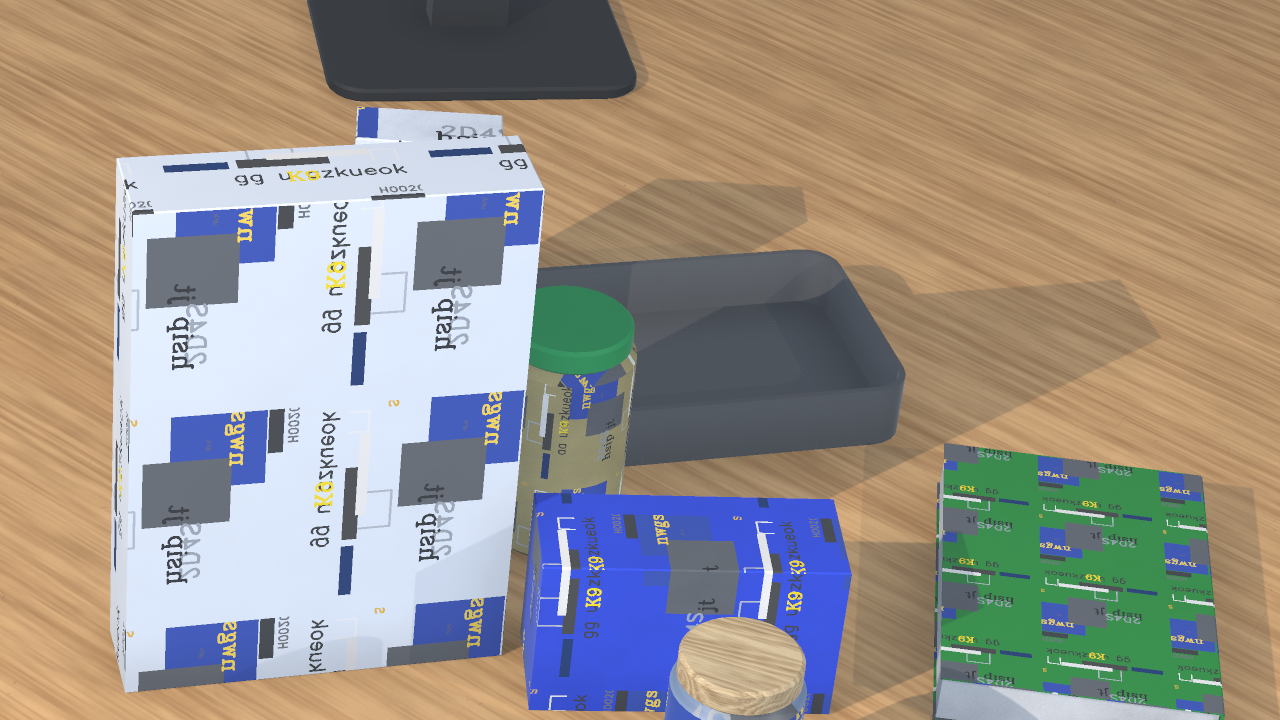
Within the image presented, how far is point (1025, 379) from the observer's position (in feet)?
7.013

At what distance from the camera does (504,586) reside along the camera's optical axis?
1828 mm

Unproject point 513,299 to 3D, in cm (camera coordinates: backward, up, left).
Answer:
(-172.5, 3.1, 6.4)

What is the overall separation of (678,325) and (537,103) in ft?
0.960

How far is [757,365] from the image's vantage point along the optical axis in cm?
211.6

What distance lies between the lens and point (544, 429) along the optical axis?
73.88 inches

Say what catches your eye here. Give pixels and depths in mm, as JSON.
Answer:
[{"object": "book", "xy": [1071, 591], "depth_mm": 1905}, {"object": "jar", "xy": [737, 673], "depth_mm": 1668}]

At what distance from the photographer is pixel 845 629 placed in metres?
1.905

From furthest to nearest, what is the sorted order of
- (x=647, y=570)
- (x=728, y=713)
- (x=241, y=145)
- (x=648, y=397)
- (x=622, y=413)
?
(x=241, y=145), (x=648, y=397), (x=622, y=413), (x=647, y=570), (x=728, y=713)

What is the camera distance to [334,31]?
2.411m

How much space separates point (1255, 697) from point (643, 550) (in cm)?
36.6

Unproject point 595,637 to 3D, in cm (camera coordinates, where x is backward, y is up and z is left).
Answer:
(-179.5, -14.6, 2.3)

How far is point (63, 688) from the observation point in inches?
70.73

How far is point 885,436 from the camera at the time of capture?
2.062m

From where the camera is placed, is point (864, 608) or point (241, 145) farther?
point (241, 145)

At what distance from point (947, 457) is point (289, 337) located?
1.553 ft

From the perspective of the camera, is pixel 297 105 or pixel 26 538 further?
pixel 297 105

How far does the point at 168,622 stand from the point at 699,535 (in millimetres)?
283
